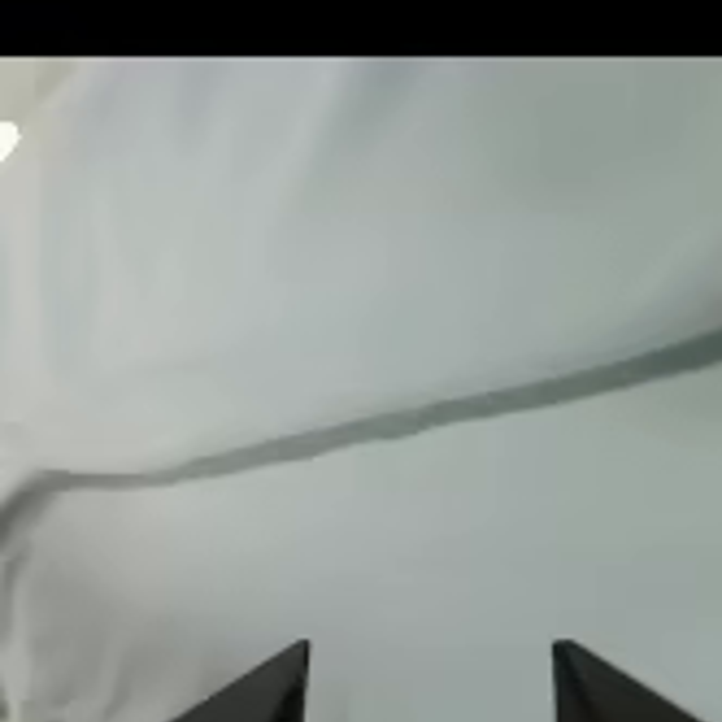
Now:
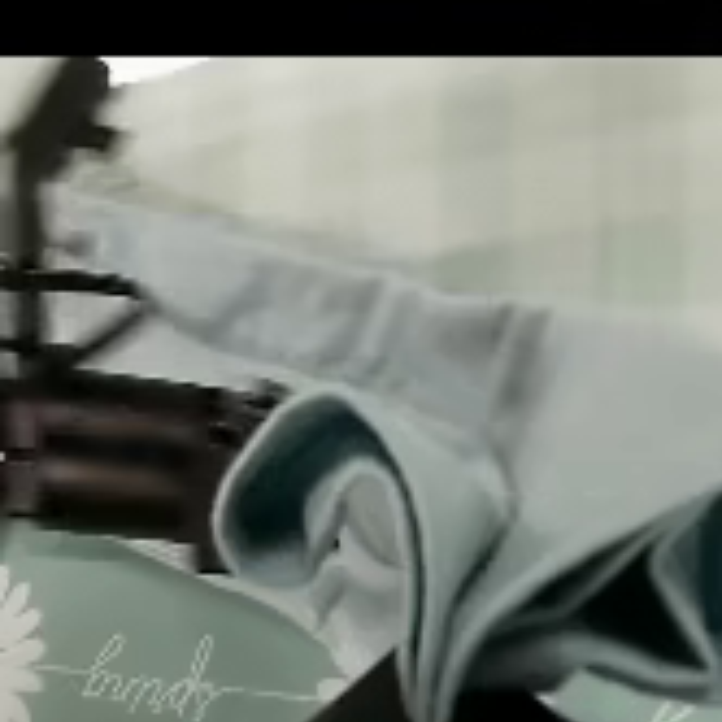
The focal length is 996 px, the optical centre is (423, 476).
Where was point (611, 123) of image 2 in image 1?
out of view
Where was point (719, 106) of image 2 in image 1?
out of view
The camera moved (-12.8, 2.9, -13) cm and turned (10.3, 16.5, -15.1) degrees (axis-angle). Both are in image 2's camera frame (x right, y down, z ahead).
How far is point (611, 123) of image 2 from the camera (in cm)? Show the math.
Same point in image 1: out of view, so can't triangulate
Depth by eye ≈ 42.3 cm
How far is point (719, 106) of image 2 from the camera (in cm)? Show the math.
Same point in image 1: out of view, so can't triangulate
Depth by eye ≈ 40.1 cm
